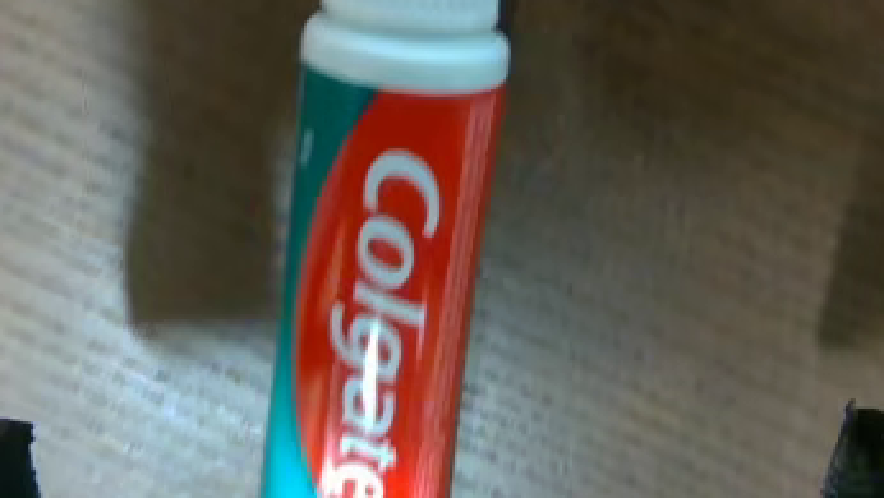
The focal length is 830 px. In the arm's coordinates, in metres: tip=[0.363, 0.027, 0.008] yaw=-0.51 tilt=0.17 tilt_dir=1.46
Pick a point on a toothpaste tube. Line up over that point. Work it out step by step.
Toothpaste tube: pixel (404, 52)
Spot straight below the gripper: (408, 456)
Gap right in the image ≈ 0.000 m
Gap up in the image ≈ 0.048 m
Image right, in the arm's axes = (cos(yaw), sin(yaw)) = (cos(-0.51), sin(-0.51)) = (0.873, -0.488)
Image up, in the arm's axes = (-sin(yaw), cos(yaw)) = (0.488, 0.873)
Move = gap right × image right + gap up × image up = 0.000 × (0.873, -0.488) + 0.048 × (0.488, 0.873) = (0.023, 0.042) m
Goal = tip + move = (0.363, 0.027) + (0.023, 0.042) = (0.386, 0.069) m
Length of the move = √(0.023² + 0.042²) = 0.048 m
Lined up to begin with (within 0.02 m)? 0.048 ≥ 0.02, so no
